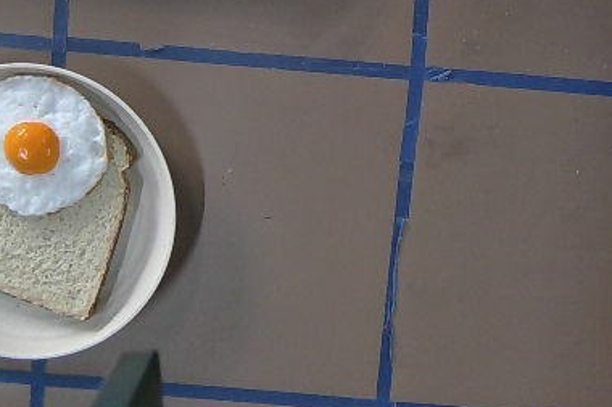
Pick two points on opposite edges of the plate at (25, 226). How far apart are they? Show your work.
Actual size ≈ 19.7 cm
Edges: (25, 65), (25, 357)
Size in pixels = 357 - 65 = 292 px
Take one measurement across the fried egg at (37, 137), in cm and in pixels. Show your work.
Actual size ≈ 9.1 cm
Edges: (37, 76), (37, 214)
Size in pixels = 214 - 76 = 138 px
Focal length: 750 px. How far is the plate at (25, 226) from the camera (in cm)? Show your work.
Distance = focal length × actual size / size in pixels = 750 × 19.7 / 292 = 50.6 cm
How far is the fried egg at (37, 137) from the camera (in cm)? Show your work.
Distance = focal length × actual size / size in pixels = 750 × 9.1 / 138 = 49.5 cm
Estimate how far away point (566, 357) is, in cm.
52.5
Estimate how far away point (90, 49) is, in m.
0.509
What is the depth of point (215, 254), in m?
0.519
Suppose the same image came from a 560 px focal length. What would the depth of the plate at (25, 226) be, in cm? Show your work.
Distance = focal length × actual size / size in pixels = 560 × 19.7 / 292 = 37.8 cm
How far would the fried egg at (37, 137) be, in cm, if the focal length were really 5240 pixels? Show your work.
Distance = focal length × actual size / size in pixels = 5240 × 9.1 / 138 = 345.5 cm
